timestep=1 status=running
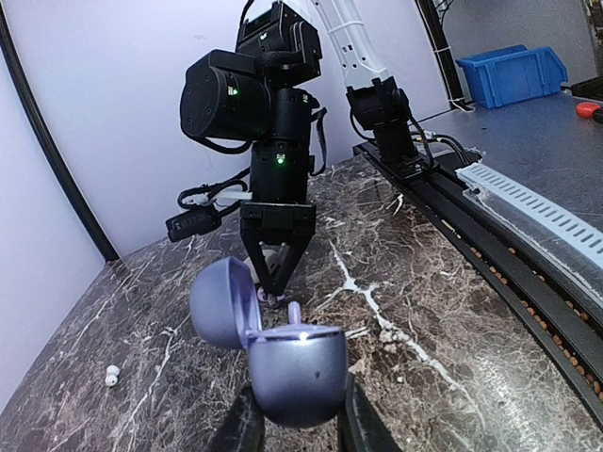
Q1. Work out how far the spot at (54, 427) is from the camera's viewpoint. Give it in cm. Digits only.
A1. 26.5

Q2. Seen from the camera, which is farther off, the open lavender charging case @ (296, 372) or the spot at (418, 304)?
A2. spot at (418, 304)

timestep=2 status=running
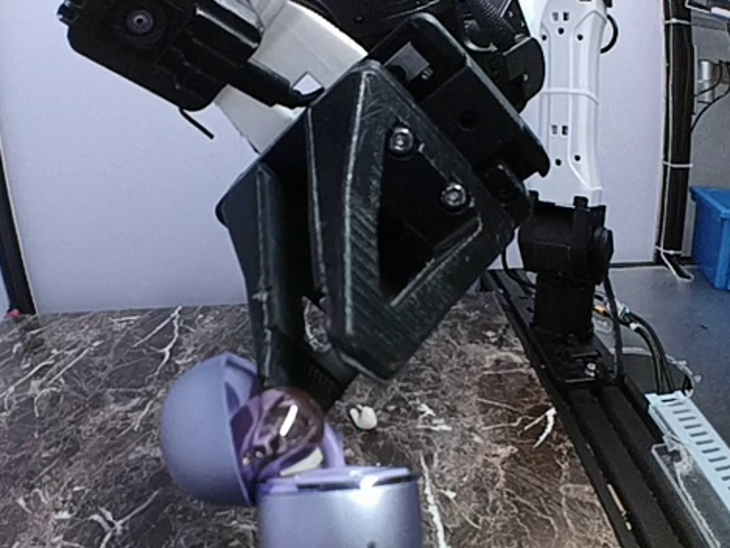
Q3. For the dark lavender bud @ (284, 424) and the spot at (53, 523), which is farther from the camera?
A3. spot at (53, 523)

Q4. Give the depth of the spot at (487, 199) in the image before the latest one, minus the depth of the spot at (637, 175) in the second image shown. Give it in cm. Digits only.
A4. -36.7

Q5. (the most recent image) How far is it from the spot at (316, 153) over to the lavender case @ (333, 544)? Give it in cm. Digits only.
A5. 8.9

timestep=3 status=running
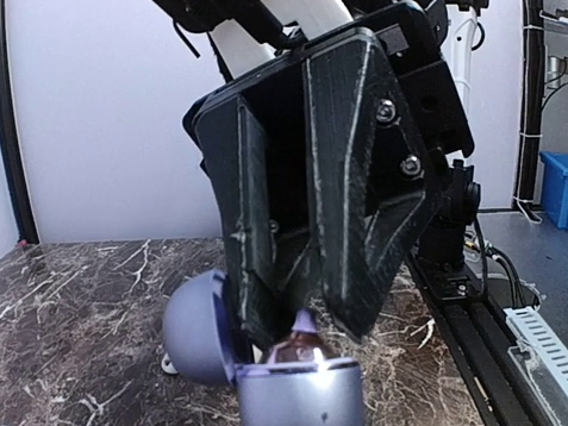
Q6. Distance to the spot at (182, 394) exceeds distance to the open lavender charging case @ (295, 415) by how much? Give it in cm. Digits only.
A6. 26.4

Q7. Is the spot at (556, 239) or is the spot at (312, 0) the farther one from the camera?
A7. spot at (556, 239)

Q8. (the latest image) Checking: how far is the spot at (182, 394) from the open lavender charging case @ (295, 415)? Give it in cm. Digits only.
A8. 30.7

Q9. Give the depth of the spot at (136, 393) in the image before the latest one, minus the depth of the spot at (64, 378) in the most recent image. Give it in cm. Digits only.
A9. 12.8

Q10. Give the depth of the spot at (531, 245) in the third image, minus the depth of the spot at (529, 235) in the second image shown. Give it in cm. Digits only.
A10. 8.2

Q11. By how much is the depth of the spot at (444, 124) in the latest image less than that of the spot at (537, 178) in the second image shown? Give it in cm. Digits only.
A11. 32.6

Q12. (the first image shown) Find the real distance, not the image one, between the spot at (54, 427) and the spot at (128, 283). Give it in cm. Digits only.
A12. 33.6

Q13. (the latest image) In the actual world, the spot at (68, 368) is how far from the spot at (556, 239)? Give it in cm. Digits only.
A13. 72.4

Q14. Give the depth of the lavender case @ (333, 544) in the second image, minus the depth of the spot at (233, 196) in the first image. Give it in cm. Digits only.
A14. -22.0

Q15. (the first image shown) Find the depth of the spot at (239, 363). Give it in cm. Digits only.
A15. 27.6

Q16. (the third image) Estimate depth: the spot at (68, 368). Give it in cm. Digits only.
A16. 36.3

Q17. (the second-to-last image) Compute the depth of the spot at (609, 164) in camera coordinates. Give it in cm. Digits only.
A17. 69.2

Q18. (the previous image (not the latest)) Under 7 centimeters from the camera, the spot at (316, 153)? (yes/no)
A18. no

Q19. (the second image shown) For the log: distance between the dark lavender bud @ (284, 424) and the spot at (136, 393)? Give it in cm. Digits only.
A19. 45.2

